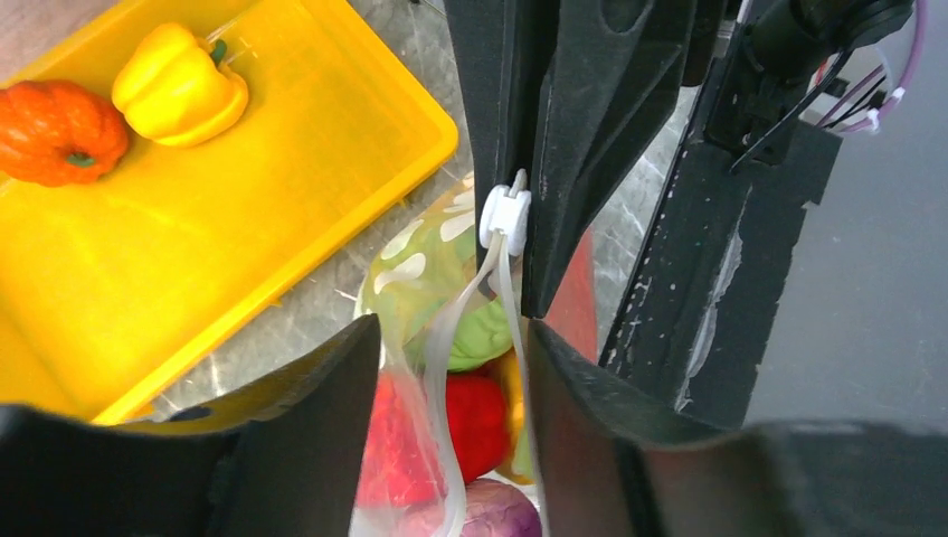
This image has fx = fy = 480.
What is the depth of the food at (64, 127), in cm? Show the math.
Real span ≈ 7.6 cm
Endpoints: (64, 81), (64, 185)
Span in pixels = 185 - 81 = 104 px
Depth = focal length * real span / span in pixels = 480 * 7.6 / 104 = 35.1 cm
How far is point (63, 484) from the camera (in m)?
0.038
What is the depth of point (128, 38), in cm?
36.4
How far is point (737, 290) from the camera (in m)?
0.393
